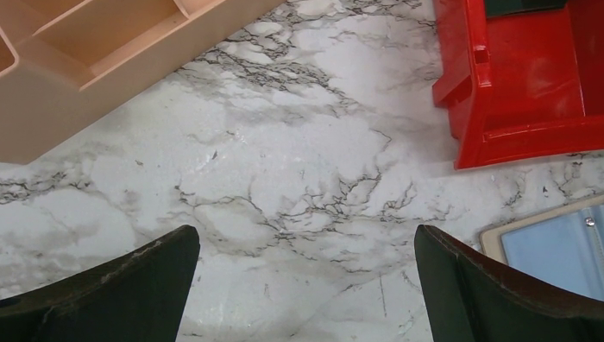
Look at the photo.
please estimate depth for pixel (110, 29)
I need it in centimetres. Roughly 25.2cm from the viewpoint.
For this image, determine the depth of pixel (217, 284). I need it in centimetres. I'd say 26.9cm.
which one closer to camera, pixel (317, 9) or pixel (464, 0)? It's pixel (464, 0).
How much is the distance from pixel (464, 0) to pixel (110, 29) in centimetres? approx 21.7cm
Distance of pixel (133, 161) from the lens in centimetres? Looks like 27.9cm.
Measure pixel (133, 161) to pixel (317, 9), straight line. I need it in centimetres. They're about 17.4cm apart.
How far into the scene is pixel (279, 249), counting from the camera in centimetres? Close to 26.8cm.
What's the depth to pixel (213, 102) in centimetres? 27.9cm.
